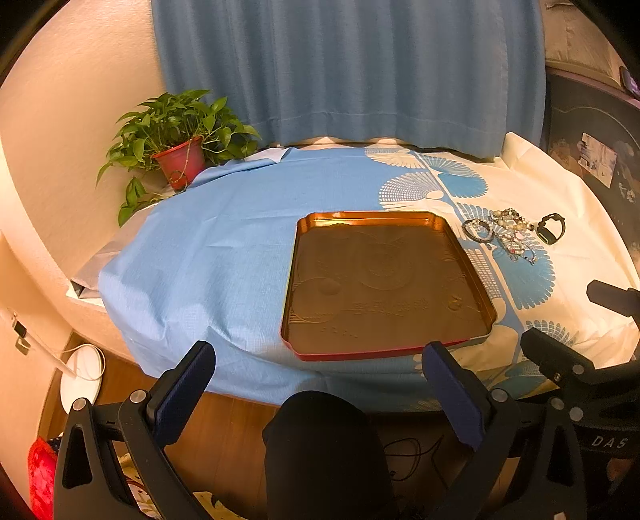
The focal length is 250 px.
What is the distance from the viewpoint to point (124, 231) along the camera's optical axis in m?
0.473

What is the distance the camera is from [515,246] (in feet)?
1.117

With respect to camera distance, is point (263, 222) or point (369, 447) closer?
point (369, 447)

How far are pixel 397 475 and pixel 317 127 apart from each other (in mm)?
1103

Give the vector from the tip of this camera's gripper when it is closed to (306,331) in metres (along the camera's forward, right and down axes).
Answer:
(0.147, -0.014, 0.035)

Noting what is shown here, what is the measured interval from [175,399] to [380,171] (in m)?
0.616

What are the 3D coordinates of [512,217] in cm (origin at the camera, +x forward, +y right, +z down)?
(38.5, 40.3, -11.1)

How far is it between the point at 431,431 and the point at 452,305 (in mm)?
563

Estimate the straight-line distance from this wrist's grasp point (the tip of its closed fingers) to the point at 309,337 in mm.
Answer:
147

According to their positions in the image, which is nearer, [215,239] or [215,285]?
[215,285]

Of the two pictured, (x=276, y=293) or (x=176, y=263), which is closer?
(x=276, y=293)

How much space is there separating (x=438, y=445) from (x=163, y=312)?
782mm

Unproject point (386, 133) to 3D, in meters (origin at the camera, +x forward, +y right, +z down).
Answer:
(0.691, 0.221, -0.451)

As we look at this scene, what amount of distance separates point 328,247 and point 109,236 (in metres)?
0.613

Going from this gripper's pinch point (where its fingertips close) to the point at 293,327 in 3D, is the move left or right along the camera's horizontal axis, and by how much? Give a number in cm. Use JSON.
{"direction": "left", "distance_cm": 2.9}

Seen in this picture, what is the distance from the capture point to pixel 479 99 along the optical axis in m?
0.464

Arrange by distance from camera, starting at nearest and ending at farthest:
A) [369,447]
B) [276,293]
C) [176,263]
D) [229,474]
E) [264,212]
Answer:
[369,447] → [276,293] → [176,263] → [264,212] → [229,474]

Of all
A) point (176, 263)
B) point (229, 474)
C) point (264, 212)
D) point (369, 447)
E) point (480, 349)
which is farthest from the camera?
point (229, 474)

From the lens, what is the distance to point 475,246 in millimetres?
348

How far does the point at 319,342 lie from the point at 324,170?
47.4 centimetres

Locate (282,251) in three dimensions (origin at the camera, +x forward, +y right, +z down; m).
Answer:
(0.379, -0.056, -0.030)

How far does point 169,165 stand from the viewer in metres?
0.537

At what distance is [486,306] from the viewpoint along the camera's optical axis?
9.93 inches

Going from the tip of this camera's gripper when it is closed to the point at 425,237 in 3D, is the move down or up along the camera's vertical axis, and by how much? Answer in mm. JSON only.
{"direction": "up", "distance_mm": 90}

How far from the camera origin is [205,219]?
0.465 metres

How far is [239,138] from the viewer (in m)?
0.667

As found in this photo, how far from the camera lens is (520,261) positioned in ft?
1.031
